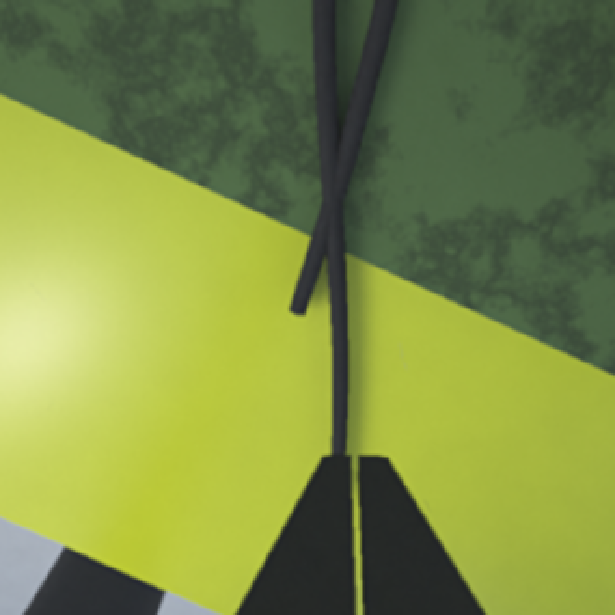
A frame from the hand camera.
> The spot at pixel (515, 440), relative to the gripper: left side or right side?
Right.
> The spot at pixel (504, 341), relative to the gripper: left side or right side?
Right.
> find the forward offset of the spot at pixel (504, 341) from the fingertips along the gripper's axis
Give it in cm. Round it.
9 centimetres.
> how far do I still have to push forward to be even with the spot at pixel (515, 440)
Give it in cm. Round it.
9 centimetres.
